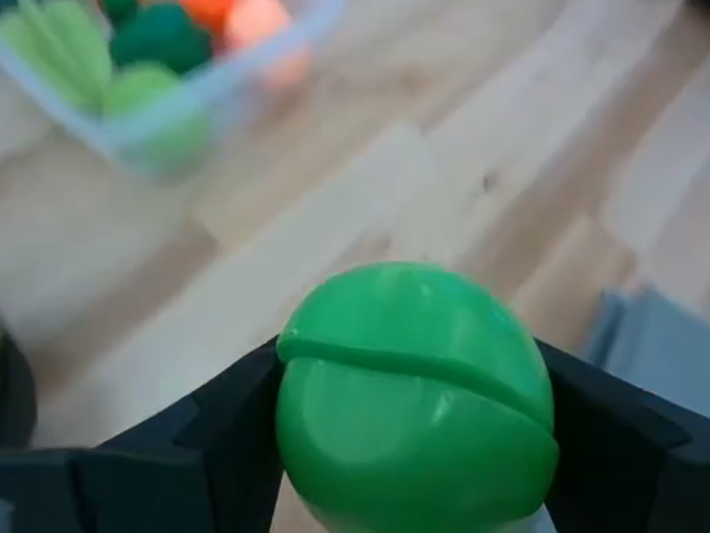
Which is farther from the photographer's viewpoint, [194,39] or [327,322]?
[194,39]

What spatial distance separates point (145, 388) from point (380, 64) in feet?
0.857

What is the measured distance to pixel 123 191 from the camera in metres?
0.269

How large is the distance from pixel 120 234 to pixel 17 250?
0.051 metres

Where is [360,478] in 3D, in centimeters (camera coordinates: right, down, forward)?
(0.1, 2.9, 6.5)

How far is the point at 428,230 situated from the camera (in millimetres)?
286

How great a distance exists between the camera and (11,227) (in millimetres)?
251

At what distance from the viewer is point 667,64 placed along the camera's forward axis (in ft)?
1.274

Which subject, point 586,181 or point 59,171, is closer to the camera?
point 59,171

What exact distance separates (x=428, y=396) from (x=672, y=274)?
11.70 inches

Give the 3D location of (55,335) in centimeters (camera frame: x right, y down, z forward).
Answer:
(-14.5, 3.3, 23.0)

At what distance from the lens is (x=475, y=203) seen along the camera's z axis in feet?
0.982

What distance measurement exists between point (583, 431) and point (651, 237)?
0.284 metres

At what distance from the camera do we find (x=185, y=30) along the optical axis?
26.7cm

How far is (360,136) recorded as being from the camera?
0.311 m

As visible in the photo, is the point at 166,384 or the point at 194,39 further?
the point at 194,39

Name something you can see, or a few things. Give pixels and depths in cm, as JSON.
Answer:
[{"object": "round green ball", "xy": [416, 399], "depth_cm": 6.6}]

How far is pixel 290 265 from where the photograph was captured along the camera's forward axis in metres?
0.264
